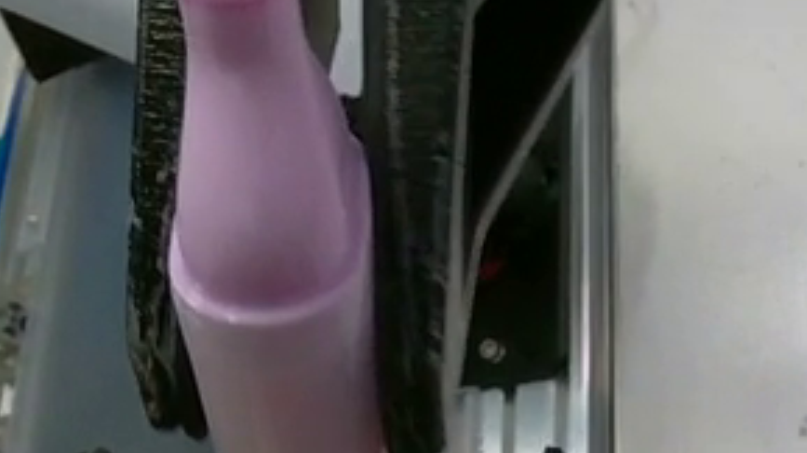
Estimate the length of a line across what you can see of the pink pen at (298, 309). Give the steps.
True size ≈ 1.3 cm
Edge pixels: (182, 318), (369, 304)
Size in pixels = √((369 − 182)² + (318 − 304)²) = 188 px
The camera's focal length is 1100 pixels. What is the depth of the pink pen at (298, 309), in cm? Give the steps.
Distance from the camera = focal length × true size / size in pixels = 1100 × 1.3 / 188 = 7.6 cm
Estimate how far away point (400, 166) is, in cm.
8.6
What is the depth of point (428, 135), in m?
0.086
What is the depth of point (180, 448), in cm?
70.8
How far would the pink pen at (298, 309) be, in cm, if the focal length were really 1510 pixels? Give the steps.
Distance from the camera = focal length × true size / size in pixels = 1510 × 1.3 / 188 = 10.4 cm
